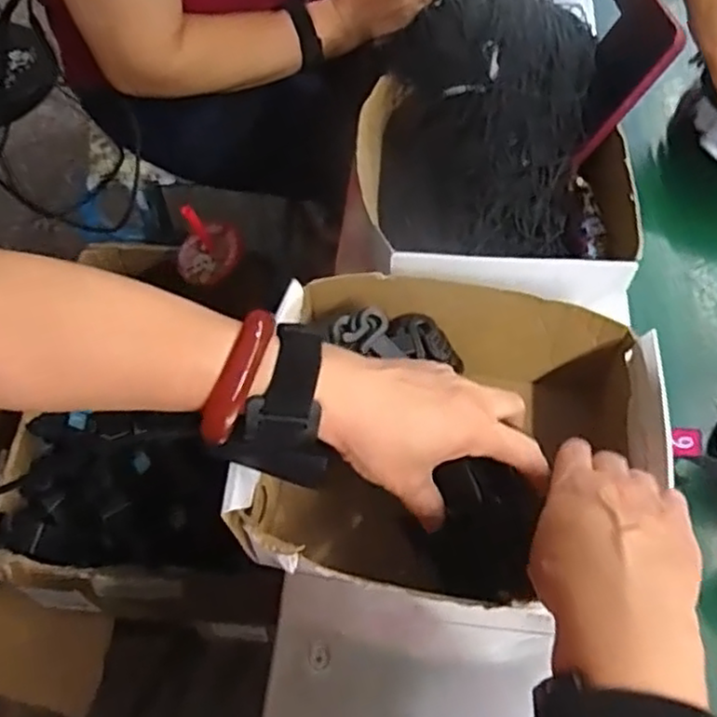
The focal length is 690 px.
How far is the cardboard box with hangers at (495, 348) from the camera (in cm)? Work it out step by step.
Endpoints: (225, 479), (674, 479)
True size ≈ 29.7 cm
Size in the image = 674 - 225 = 449 px
Depth = focal length * true size / size in the image = 690 * 29.7 / 449 = 45.6 cm
